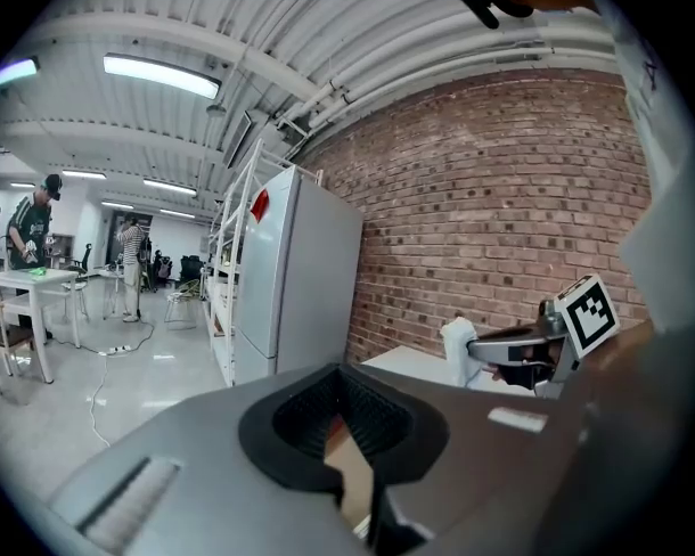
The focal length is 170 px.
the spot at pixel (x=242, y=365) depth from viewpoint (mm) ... 837
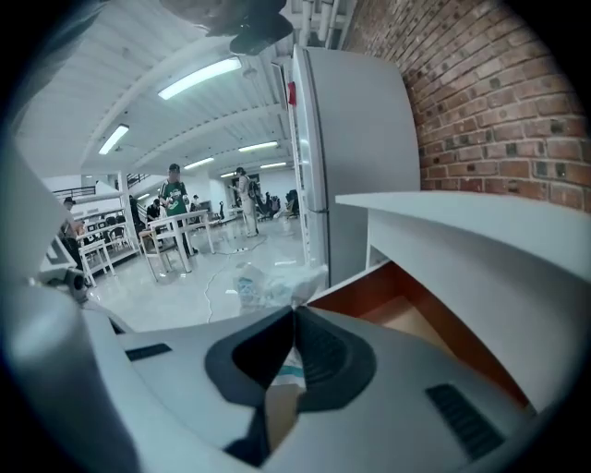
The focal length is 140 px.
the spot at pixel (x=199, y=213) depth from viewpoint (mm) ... 1993
